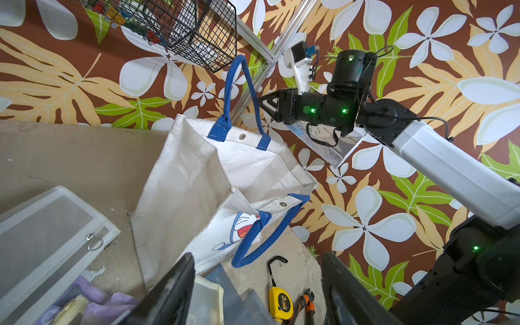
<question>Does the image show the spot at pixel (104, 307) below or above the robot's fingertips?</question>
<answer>Below</answer>
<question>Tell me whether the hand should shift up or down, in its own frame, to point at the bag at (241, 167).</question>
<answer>Down</answer>
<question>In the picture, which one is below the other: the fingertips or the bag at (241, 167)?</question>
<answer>The fingertips</answer>
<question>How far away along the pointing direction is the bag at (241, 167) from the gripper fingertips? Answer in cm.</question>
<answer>33 cm</answer>
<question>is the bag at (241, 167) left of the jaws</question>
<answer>Yep</answer>
